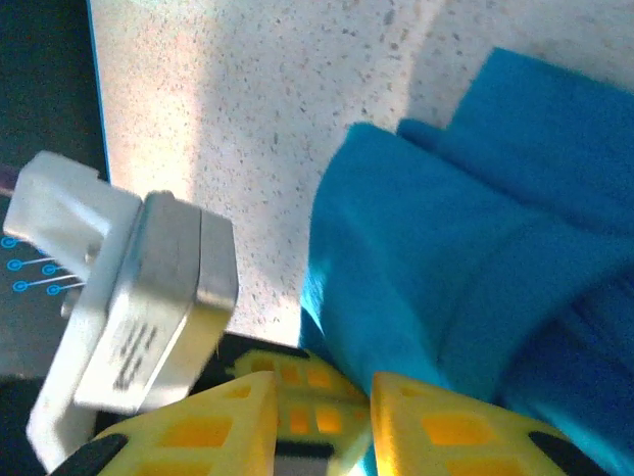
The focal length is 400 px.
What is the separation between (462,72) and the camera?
0.12 metres

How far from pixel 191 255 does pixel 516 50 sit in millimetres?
99

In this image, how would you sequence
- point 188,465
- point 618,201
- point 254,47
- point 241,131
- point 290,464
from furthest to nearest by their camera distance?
point 241,131 > point 254,47 > point 290,464 > point 618,201 > point 188,465

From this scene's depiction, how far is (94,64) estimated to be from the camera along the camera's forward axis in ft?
1.64

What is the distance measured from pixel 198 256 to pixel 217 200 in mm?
192

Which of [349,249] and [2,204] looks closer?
[349,249]

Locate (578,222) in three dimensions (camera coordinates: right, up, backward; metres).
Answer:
(0.057, 0.003, -0.086)

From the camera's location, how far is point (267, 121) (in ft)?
0.68

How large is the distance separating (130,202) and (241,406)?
2.24 inches

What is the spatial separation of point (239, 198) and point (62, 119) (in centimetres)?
43.3

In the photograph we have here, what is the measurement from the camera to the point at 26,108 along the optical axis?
1.663ft

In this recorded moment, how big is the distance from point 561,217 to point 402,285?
39 mm

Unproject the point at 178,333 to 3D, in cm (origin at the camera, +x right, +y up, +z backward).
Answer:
(-3.0, -2.0, -8.5)

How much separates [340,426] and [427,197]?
88 mm

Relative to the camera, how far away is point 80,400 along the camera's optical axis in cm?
8.9

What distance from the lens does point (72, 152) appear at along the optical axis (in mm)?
557

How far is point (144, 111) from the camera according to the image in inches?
14.46

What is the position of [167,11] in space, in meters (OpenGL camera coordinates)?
(-0.106, 0.161, -0.283)

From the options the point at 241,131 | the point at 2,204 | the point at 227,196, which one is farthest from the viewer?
the point at 2,204

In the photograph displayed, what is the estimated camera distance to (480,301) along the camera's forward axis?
8.6 centimetres

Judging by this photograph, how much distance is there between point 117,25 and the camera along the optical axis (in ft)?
1.25

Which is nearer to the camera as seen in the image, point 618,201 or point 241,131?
point 618,201

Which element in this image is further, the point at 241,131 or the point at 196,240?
the point at 241,131
